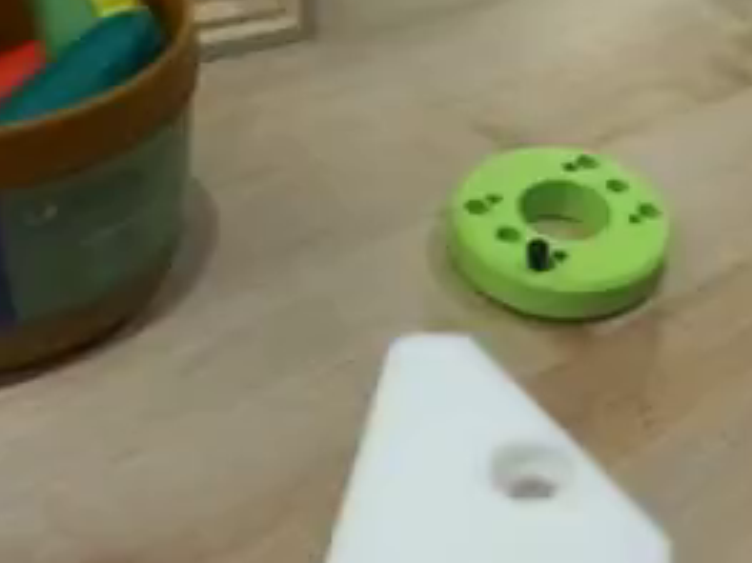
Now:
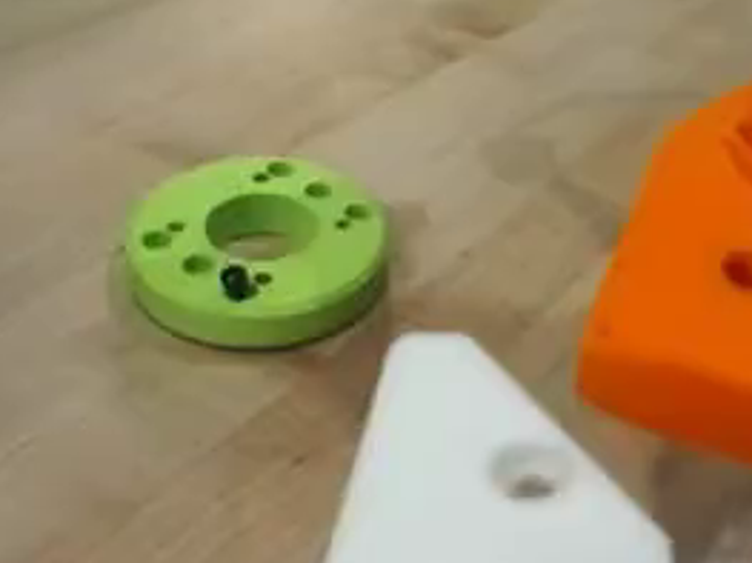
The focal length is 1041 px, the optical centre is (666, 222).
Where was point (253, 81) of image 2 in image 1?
[572, 83]
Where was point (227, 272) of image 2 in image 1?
[531, 245]
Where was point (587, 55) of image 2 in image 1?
out of view
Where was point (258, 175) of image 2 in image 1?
[568, 165]
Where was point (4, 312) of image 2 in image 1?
[349, 248]
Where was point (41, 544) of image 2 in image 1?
[352, 446]
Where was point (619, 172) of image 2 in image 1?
out of view
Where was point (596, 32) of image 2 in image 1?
out of view
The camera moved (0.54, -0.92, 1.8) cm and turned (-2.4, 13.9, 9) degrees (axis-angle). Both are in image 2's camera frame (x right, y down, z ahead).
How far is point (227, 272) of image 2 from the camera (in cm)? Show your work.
In image 1: (531, 245)
Lens distortion: small
Corrected for the turn = (531, 245) rotated by (2.4, -13.9, -9) degrees = (264, 244)
Disparity in x = 264 - 227 = 37 px
Pixels from centre = 264 - 666 = -402 px
Depth = (focal length * move right - pixels from centre * move ahead) / disparity = (1041 * 0.54 - (-402) * 1.8) / 37 = (562.14 - (-723.6)) / 37 = 1285.74 / 37 = 34.7 cm
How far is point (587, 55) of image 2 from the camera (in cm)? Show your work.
In image 1: out of view, so can't triangulate
Estimated depth ≈ 56.7 cm
